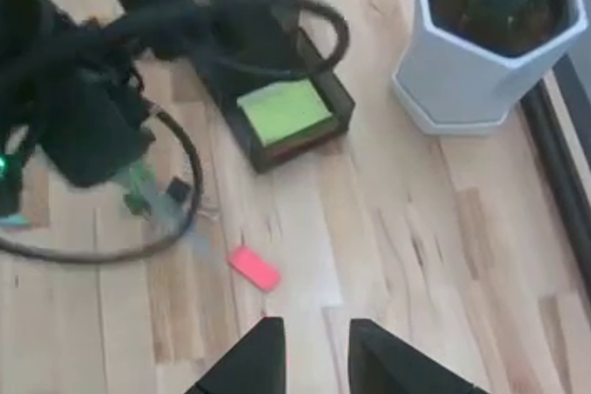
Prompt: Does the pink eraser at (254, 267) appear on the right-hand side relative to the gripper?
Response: No

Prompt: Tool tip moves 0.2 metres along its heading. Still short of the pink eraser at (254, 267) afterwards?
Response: Yes

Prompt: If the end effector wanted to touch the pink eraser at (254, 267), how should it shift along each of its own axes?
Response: Left by 0.020 metres, then down by 0.142 metres, then forward by 0.372 metres

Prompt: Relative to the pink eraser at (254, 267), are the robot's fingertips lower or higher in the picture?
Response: Lower

